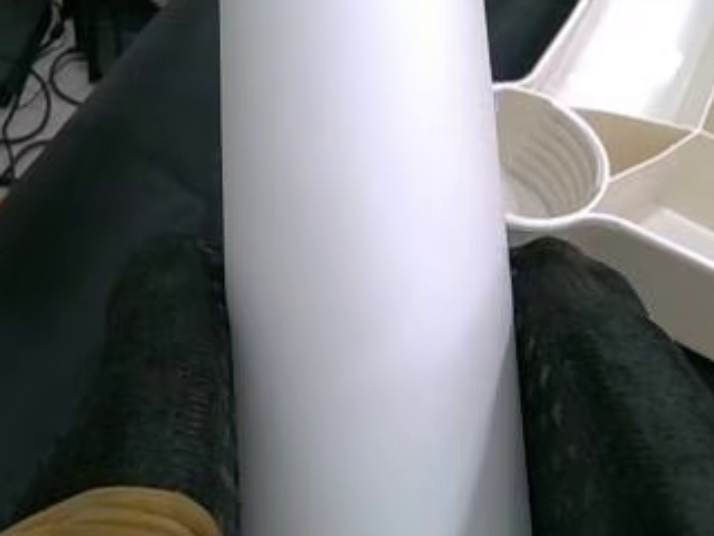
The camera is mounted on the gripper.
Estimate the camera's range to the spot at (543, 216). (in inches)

Somewhere near 10in.

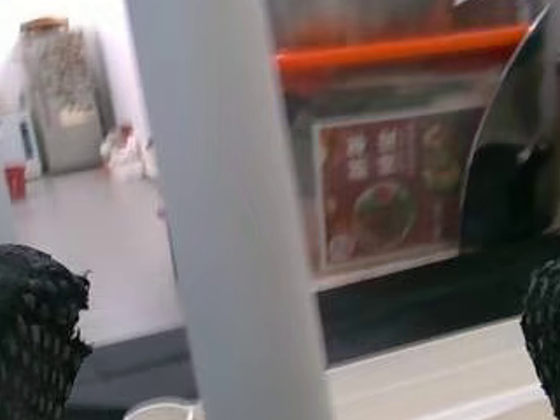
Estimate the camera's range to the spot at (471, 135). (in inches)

Somewhere near 37in.

